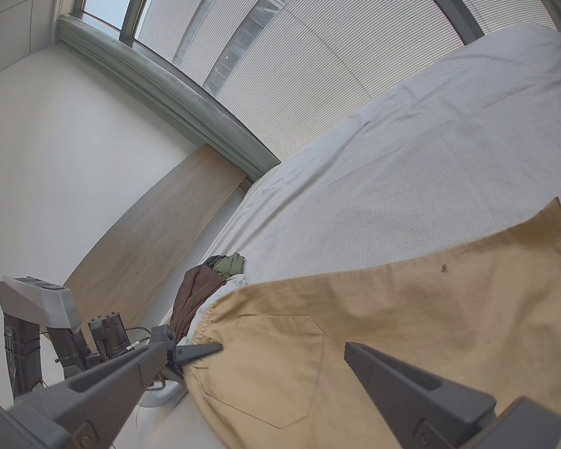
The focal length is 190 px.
Say whether the spot at <348, 140> is located less than 30 cm from the camera that shot this. (Y/N)
N
Is the spot at <136, 173> located more distant from the camera compared to the spot at <249, 235>? (Y/N)
Y
the spot at <142, 148> further than 200 cm from cam
(Y/N)
N
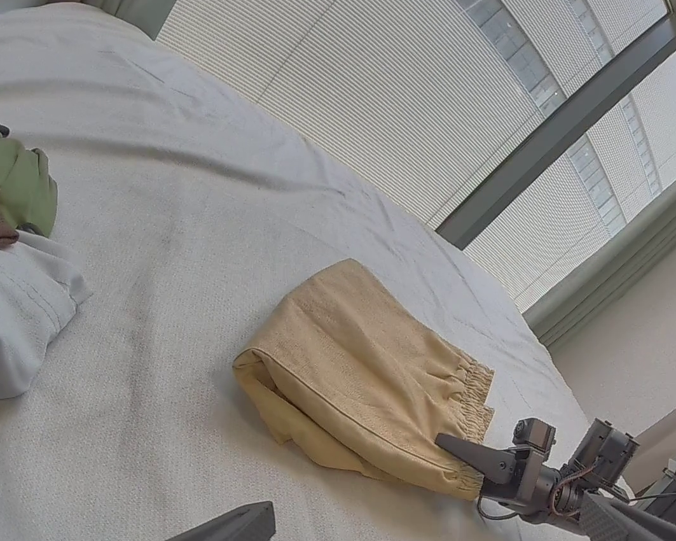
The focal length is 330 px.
Say whether the spot at <135, 431> is located less than 8 cm from the camera that shot this. (Y/N)
N
Is the spot at <485, 79> located more distant from the camera compared to the spot at <317, 538>? (Y/N)
Y
the spot at <297, 62> further than 80 cm from cam
(Y/N)
Y
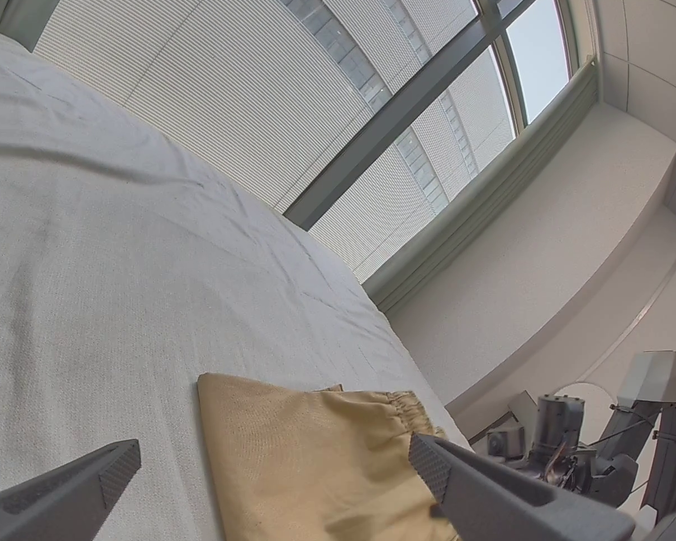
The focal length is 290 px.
Say whether the spot at <322, 210> is located less than 300 cm from the camera that shot this. (Y/N)
Y
Is the spot at <48, 284> located more distant from the camera compared to the spot at <179, 63>? (Y/N)
N
the spot at <302, 215> further than 70 cm from cam
(Y/N)
Y
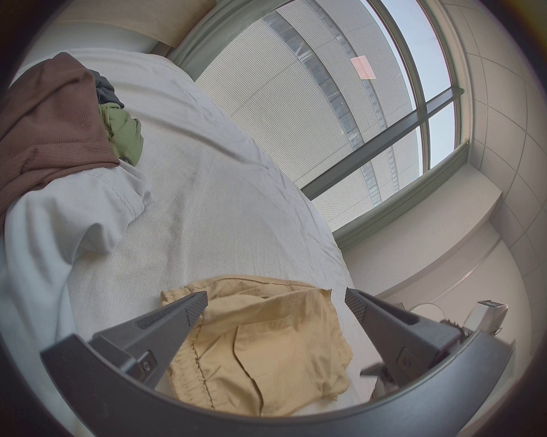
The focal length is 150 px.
Say whether the spot at <315, 131> is located less than 200 cm from the camera that shot this. (Y/N)
Y
Is the spot at <179, 125> located more distant from the camera compared to the spot at <314, 140>? (Y/N)
N
the spot at <225, 326> further than 29 cm from cam
(Y/N)
N
